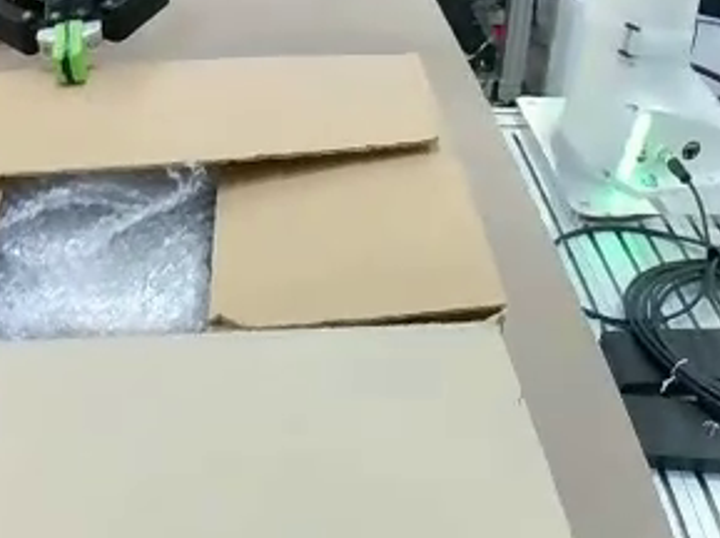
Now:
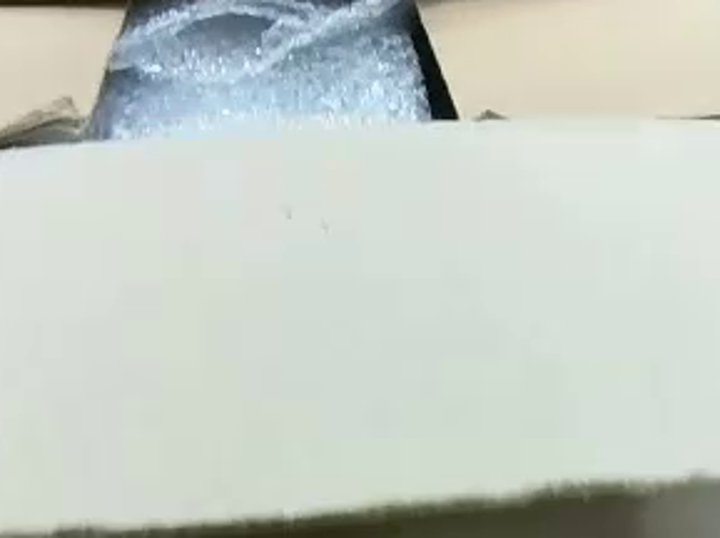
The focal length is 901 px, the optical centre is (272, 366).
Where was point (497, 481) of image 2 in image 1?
out of view
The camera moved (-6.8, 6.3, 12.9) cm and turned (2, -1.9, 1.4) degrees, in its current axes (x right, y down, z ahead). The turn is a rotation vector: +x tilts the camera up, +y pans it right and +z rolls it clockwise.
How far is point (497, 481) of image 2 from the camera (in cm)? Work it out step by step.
Same point in image 1: out of view, so can't triangulate
Depth ≈ 12.4 cm
